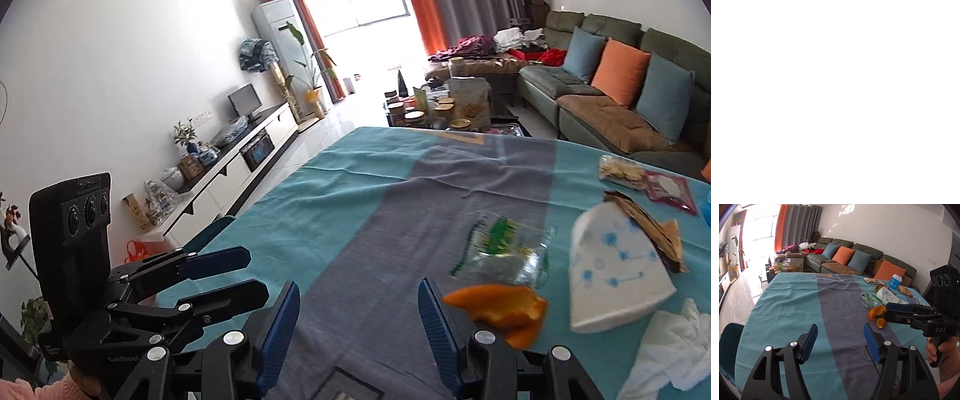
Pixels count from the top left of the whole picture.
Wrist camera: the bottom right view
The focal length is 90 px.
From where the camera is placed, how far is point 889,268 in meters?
1.202

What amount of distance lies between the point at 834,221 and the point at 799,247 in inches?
55.10

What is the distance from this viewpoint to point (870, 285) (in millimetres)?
407

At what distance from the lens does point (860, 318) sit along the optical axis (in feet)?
0.758

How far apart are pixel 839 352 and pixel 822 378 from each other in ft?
0.186

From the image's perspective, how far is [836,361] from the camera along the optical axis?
0.431ft

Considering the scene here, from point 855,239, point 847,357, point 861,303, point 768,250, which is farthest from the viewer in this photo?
point 768,250

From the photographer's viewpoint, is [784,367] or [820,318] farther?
[820,318]

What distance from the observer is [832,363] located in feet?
0.420

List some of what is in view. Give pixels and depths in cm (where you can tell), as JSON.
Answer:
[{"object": "clear plastic wrapper", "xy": [869, 299]}, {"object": "blue tub", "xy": [895, 282], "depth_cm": 43.0}, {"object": "teal chair", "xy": [728, 348]}]

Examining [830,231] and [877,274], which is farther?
[830,231]

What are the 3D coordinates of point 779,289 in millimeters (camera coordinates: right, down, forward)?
(-190, -38, 242)

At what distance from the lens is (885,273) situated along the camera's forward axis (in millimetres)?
1240

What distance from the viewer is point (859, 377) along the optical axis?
0.365 ft

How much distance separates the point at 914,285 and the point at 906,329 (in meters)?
1.606

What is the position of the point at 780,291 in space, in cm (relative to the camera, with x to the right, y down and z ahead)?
(-18.1, -2.8, 23.3)

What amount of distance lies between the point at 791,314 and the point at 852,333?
5.62 inches

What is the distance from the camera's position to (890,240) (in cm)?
129.5
